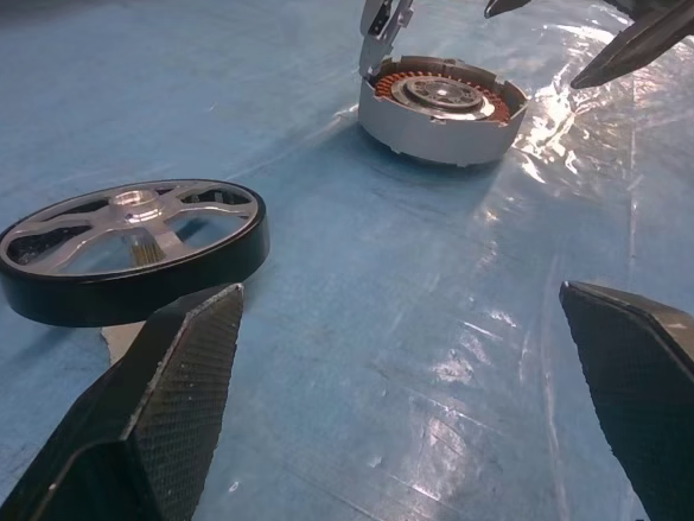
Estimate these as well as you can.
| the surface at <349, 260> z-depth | 18.8 cm |
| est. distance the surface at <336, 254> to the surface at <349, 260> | 0.6 cm |
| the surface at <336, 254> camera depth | 19.0 cm |
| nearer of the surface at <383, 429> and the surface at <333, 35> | the surface at <383, 429> |
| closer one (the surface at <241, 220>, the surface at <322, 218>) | the surface at <241, 220> |
